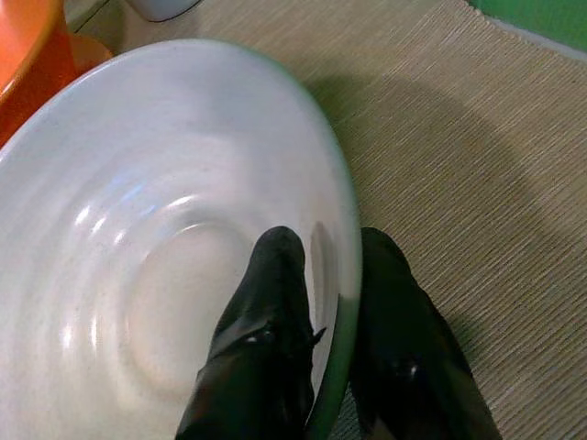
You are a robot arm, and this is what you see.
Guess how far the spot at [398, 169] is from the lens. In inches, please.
5 in
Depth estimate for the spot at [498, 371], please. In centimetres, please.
10 cm
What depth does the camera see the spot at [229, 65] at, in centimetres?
11 cm
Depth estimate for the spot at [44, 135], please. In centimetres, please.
13 cm
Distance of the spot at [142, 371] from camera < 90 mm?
No
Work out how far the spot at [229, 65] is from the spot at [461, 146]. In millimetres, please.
83 mm
